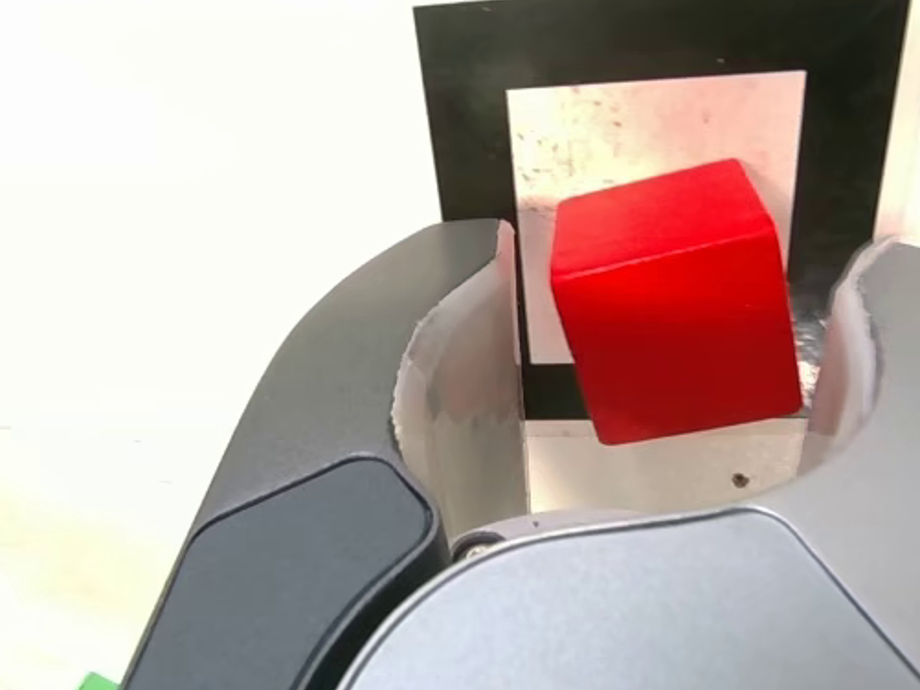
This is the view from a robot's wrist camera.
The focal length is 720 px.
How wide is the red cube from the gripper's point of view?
4.0 centimetres

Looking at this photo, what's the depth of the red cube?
12.8 centimetres

